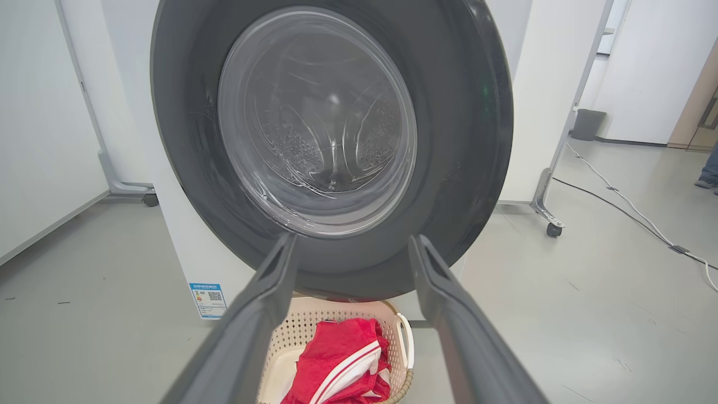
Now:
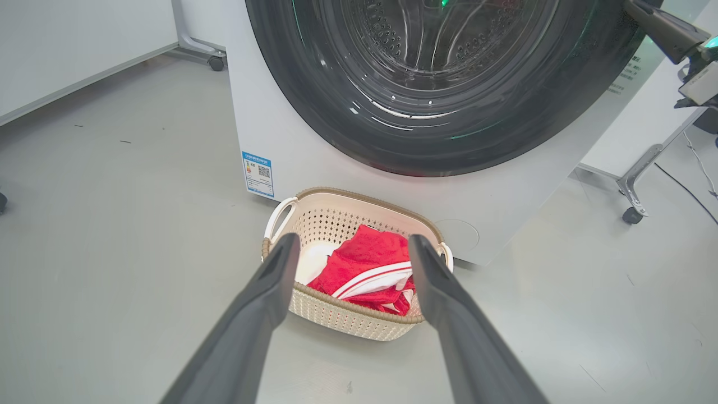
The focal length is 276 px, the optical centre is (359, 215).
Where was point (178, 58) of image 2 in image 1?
[111, 203]
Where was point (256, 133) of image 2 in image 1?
[200, 263]
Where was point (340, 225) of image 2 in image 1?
[301, 326]
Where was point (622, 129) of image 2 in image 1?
[514, 165]
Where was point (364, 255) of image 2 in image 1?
[330, 351]
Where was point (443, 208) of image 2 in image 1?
hidden
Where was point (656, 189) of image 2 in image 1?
[565, 200]
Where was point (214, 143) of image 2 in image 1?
[160, 278]
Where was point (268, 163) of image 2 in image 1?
[217, 287]
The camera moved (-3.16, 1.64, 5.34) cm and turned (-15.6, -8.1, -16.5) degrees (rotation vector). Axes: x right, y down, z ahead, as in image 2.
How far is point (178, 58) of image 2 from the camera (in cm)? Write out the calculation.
Same point in image 1: (111, 203)
Lens distortion: too large to triangulate
Depth ≈ 106.3 cm
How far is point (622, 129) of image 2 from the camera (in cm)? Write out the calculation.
Same point in image 1: (514, 165)
Lens distortion: too large to triangulate
Depth ≈ 83.9 cm
